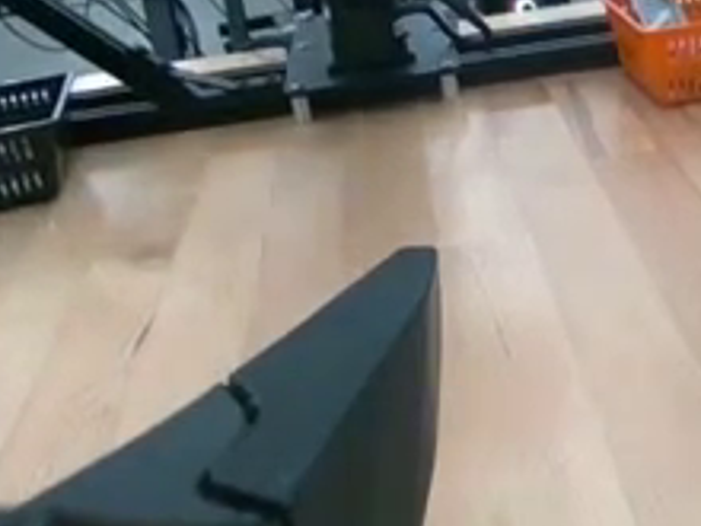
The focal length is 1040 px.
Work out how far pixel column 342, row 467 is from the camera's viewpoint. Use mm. It's about 72mm away.
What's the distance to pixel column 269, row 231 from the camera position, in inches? The depth is 23.0in.
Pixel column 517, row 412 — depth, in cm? That's 39.6cm.
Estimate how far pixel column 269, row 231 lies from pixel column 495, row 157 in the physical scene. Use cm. I'd say 14.3cm.
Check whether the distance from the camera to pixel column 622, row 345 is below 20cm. No.
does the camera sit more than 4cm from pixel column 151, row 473 Yes.
